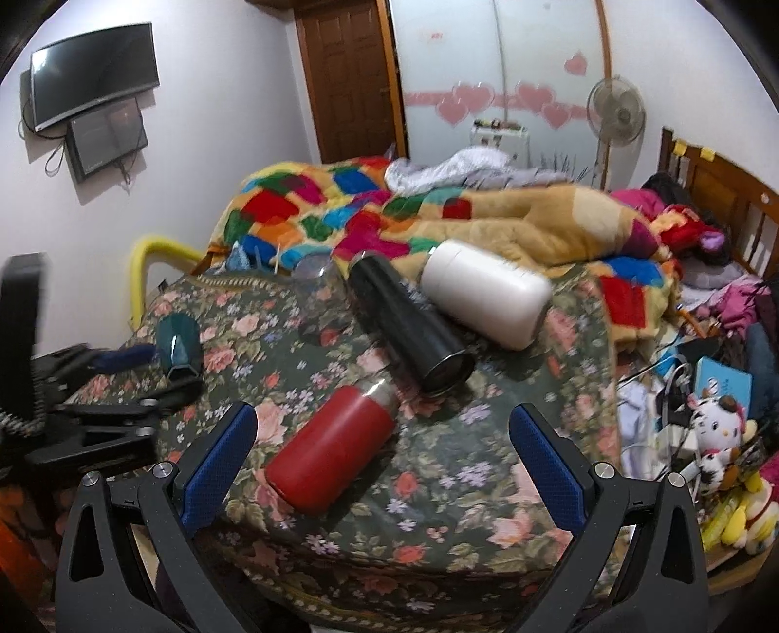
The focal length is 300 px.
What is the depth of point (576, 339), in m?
0.342
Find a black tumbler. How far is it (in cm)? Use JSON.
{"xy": [409, 326], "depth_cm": 27.7}
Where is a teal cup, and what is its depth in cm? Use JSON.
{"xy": [178, 348], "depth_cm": 32.2}
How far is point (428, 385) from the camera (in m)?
0.261
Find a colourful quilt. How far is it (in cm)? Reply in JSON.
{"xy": [438, 219], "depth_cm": 75.1}
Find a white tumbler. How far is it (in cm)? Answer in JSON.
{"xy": [487, 302], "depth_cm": 27.8}
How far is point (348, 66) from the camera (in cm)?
191.8
